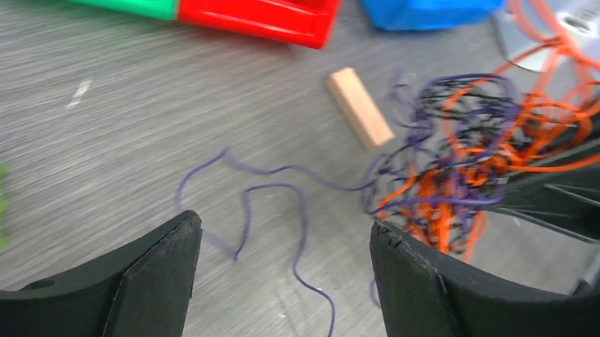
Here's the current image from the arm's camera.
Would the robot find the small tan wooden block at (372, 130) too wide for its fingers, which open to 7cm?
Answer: no
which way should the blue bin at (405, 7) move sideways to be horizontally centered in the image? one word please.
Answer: left
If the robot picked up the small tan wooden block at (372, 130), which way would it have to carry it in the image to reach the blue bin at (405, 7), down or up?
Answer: up
